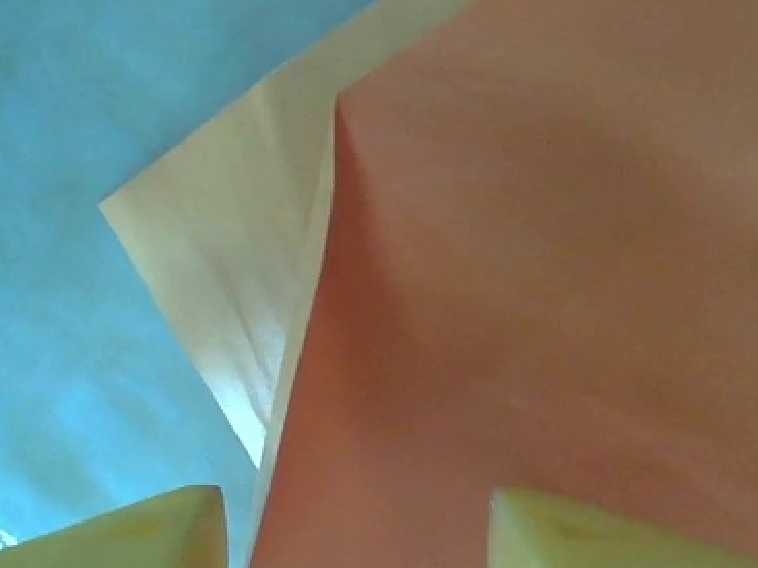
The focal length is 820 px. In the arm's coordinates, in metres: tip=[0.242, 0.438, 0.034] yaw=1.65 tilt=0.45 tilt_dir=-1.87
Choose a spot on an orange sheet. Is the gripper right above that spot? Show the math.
Orange sheet: pixel (672, 242)
Spot straight below the gripper: (425, 428)
Gap right in the picture ≈ 0.030 m
Gap up in the picture ≈ 0.032 m
Picture right, in the arm's axes = (cos(yaw), sin(yaw)) = (cos(1.65), sin(1.65)) = (-0.079, 0.997)
Picture up, in the arm's axes = (-sin(yaw), cos(yaw)) = (-0.997, -0.079)
Move = gap right × picture right + gap up × picture up = 0.030 × (-0.079, 0.997) + 0.032 × (-0.997, -0.079) = (-0.034, 0.027) m
New position = tip + move = (0.242, 0.438) + (-0.034, 0.027) = (0.208, 0.465) m
Length of the move = √((-0.034)² + 0.027²) = 0.043 m
Lined up (within 0.02 m)? 0.043 ≥ 0.02, so no
